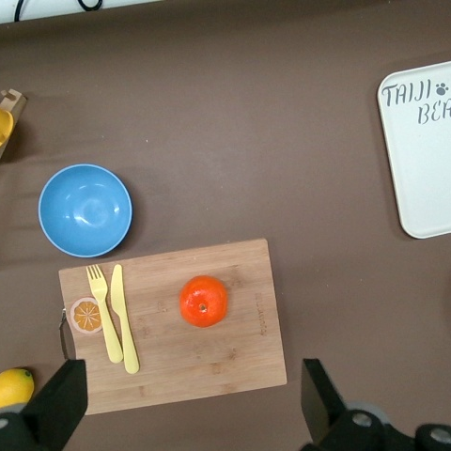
Planning a pinch grasp: is the orange at <203, 296> narrower than the 10 centimetres finger gap? Write 1 for yes and 0 for no.

1

Length of the straight line joining the yellow fork at <97, 279> and the orange at <203, 296>? Tell me briefly.

Around 17.5 centimetres.

